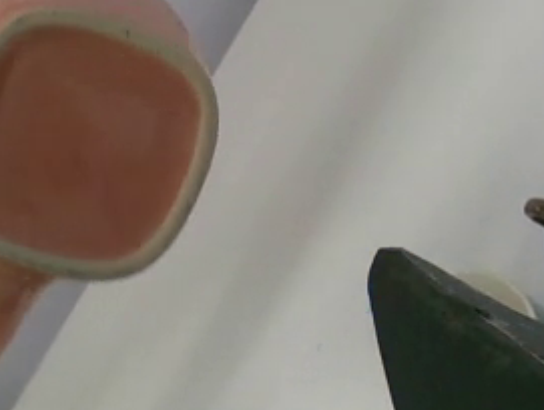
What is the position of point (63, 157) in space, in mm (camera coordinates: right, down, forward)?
(-40, -9, 147)

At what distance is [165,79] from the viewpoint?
14.9 centimetres

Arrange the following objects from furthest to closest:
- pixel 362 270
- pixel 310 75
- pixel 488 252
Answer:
pixel 310 75 > pixel 362 270 > pixel 488 252

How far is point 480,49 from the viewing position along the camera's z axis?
63.1 cm

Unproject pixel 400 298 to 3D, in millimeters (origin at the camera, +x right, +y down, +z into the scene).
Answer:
(21, 16, 140)

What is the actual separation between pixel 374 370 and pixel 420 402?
43.0 centimetres

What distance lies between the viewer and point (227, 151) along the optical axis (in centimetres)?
80.6

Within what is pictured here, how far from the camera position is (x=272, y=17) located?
2.874 feet

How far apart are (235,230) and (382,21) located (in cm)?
23.4

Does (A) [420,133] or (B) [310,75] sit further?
(B) [310,75]

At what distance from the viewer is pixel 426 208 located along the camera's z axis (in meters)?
0.592

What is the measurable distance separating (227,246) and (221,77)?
240 mm

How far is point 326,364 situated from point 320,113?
0.247 metres

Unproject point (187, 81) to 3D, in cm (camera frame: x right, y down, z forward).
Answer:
(-1.6, -2.4, 15.1)

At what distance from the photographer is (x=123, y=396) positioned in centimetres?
72.6

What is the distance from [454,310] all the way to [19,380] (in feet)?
2.917

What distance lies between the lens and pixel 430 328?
0.127 metres

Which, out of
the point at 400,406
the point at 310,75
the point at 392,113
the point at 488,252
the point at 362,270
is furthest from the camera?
the point at 310,75

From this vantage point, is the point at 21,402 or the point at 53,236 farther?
the point at 21,402

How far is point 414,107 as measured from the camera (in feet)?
2.133

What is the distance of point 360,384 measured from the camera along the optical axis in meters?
0.554

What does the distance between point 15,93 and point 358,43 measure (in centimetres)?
62.9

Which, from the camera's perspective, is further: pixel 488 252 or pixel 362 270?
pixel 362 270
